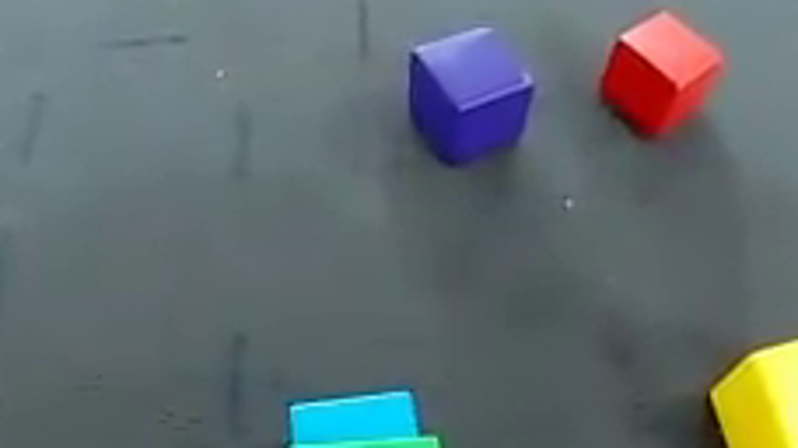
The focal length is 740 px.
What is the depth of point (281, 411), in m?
0.21
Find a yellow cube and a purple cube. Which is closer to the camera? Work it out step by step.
Yellow cube: at (782, 407), depth: about 18.1 cm
Purple cube: at (470, 82), depth: about 23.1 cm
Depths: 18.1 < 23.1
Closer: yellow cube
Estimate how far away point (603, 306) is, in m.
0.23
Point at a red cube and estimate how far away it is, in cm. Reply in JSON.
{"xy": [663, 68], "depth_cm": 23.6}
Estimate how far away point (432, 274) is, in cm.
23.4
